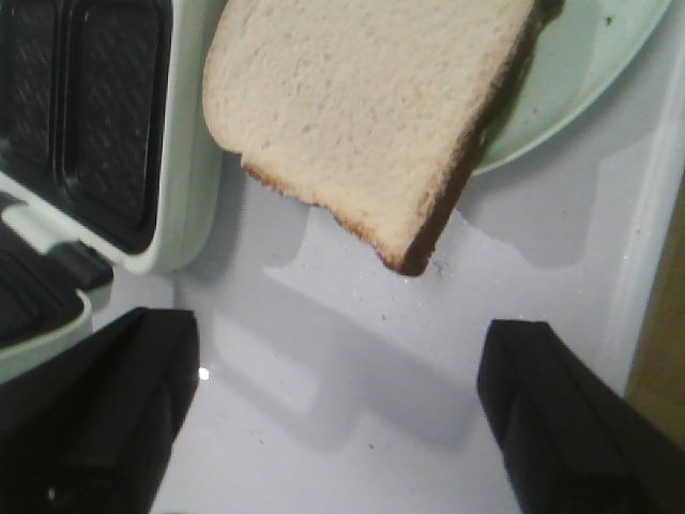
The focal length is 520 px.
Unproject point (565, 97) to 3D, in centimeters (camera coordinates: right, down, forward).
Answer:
(7.6, -4.6, 18.0)

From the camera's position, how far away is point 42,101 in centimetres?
35.2

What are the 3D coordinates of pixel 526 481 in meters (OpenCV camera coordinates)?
(0.029, 0.039, 0.083)

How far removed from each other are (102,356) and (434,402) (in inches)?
6.66

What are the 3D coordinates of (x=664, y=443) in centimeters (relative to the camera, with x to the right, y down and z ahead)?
(4.5, 3.0, 7.5)

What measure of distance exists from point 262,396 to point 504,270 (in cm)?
16.7

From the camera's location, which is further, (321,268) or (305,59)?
(321,268)

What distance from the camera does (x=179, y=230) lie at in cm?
27.4

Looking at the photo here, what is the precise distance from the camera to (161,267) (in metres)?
0.277

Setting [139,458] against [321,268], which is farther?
[321,268]

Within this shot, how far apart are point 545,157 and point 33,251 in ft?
0.912

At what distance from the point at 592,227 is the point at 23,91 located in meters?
0.382

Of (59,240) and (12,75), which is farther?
(12,75)

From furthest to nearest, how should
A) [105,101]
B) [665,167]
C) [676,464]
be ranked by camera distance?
1. [105,101]
2. [665,167]
3. [676,464]

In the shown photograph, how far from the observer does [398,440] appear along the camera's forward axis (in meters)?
0.241

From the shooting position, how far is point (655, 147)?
0.171 meters

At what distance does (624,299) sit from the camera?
17.9 cm

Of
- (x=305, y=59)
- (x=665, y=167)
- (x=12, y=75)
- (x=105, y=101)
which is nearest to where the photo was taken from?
(x=665, y=167)

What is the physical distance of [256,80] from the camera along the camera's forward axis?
0.224 meters

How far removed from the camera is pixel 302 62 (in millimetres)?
213

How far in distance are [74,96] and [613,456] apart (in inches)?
13.32

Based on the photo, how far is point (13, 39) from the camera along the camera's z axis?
387 millimetres

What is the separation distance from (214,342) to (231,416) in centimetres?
4.6
